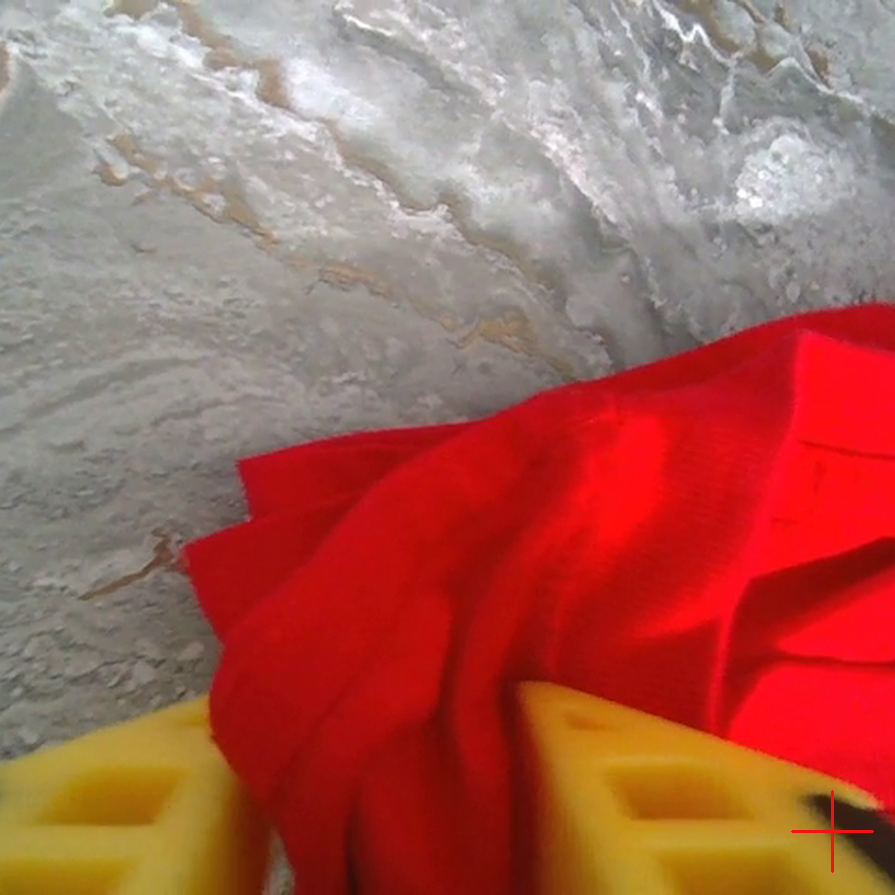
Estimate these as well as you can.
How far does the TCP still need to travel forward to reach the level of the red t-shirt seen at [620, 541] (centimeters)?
0.7 cm

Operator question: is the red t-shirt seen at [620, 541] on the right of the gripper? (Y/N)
Y

